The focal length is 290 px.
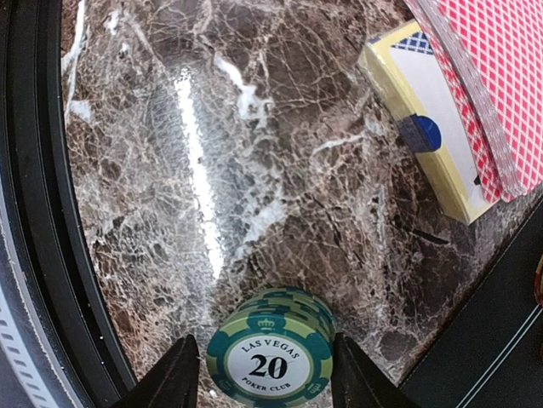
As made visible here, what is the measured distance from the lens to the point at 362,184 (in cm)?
10.0

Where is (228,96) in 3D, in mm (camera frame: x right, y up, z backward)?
(-15, 38, -99)

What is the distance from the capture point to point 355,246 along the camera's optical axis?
0.103 m

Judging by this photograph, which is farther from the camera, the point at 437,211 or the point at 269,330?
the point at 437,211

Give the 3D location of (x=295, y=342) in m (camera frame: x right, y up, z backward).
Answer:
(0.007, -0.040, -0.078)

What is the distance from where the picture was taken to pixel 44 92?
0.104 meters

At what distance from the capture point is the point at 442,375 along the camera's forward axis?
106 mm

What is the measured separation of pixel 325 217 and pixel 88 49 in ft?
0.410

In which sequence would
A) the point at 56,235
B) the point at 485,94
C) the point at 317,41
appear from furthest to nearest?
the point at 56,235
the point at 317,41
the point at 485,94

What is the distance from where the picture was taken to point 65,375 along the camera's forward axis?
126mm

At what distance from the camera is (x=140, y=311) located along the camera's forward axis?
115 millimetres

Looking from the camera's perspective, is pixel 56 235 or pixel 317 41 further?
pixel 56 235

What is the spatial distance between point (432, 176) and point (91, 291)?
0.497ft

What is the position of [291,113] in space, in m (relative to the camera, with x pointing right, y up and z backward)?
(0.007, 0.031, -0.098)

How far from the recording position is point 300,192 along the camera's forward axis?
10.2 centimetres

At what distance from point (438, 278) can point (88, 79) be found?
0.169 m

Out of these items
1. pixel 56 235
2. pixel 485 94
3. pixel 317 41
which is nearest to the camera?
pixel 485 94

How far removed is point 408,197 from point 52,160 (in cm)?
15.4

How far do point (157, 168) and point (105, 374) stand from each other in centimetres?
11.9

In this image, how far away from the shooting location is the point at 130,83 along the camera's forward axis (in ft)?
0.331

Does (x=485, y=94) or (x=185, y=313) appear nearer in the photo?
(x=485, y=94)

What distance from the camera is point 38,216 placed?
0.113 m

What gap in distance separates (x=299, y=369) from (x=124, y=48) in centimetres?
13.6
